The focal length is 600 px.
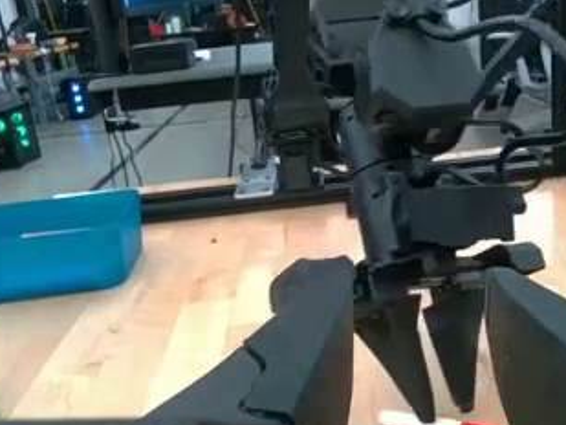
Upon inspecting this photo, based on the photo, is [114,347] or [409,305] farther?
[114,347]

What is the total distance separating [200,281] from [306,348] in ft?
1.76

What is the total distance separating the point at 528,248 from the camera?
0.38m

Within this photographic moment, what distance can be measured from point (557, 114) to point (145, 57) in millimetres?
761

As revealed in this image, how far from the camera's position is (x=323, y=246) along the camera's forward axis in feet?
2.10

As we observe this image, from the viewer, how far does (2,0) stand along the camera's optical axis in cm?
484.1

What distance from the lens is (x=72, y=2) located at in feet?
15.71

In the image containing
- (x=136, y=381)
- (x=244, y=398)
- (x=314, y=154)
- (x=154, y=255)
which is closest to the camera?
(x=244, y=398)

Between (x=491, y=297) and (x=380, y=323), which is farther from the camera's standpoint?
(x=380, y=323)

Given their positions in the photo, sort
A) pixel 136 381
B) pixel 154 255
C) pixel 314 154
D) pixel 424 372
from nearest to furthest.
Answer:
pixel 424 372, pixel 136 381, pixel 154 255, pixel 314 154

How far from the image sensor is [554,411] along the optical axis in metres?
0.07

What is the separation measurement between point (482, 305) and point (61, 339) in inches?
14.04

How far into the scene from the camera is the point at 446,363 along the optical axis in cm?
36.4

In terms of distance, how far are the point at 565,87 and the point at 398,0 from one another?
0.46 metres

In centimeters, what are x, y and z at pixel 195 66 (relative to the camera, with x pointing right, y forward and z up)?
(-16.8, 117.3, 28.4)

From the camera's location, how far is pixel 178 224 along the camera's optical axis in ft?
2.51

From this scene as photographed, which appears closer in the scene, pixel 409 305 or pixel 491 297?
pixel 491 297

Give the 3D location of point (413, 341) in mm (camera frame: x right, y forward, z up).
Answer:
(77, 344, -76)

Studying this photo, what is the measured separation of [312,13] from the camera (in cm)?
41.8

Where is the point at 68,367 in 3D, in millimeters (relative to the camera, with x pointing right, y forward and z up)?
(-164, 488, -119)

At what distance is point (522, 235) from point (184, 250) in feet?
1.21

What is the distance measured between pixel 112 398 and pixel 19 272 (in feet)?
0.71

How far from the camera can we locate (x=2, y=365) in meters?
0.50
